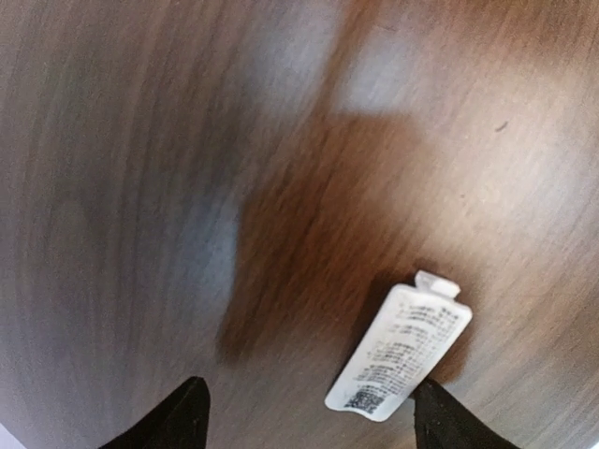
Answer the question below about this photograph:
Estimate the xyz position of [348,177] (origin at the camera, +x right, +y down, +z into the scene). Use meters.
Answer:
(0.010, -0.014, 0.077)

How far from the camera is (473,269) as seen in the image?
0.08 meters

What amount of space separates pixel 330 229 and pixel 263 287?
2.7cm

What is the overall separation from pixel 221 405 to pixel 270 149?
0.330 feet

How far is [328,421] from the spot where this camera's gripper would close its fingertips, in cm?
2.2

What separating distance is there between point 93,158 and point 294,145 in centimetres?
6.9

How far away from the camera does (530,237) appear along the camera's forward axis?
7.3 centimetres

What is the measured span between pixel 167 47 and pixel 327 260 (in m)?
0.08

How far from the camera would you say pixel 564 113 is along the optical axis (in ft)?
0.20

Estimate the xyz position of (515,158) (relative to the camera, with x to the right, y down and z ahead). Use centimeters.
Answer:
(5.3, -1.9, 6.8)

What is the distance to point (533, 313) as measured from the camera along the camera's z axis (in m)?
0.08

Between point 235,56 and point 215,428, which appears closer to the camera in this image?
point 235,56

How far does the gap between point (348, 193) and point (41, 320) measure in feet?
0.55

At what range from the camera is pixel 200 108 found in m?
0.08

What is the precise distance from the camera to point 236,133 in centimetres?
7.7

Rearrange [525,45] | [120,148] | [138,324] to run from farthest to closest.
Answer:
[138,324]
[120,148]
[525,45]

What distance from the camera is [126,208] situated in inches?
3.55

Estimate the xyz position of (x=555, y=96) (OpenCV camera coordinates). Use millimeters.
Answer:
(66, -36, 60)

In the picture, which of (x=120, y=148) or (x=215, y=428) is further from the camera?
(x=215, y=428)

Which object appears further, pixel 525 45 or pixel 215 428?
pixel 215 428

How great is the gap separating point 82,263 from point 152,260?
38 mm

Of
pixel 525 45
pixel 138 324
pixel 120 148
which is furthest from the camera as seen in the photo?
pixel 138 324

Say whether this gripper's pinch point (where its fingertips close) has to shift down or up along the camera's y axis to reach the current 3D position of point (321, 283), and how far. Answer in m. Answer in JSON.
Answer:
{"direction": "up", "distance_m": 0.039}

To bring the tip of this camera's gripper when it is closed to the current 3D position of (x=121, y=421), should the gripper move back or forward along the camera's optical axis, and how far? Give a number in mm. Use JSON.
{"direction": "forward", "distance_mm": 43}

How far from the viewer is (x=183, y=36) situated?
71 mm

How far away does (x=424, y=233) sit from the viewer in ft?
0.26

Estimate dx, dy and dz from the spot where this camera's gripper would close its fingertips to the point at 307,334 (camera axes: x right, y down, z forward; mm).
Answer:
(-1, -22, 0)
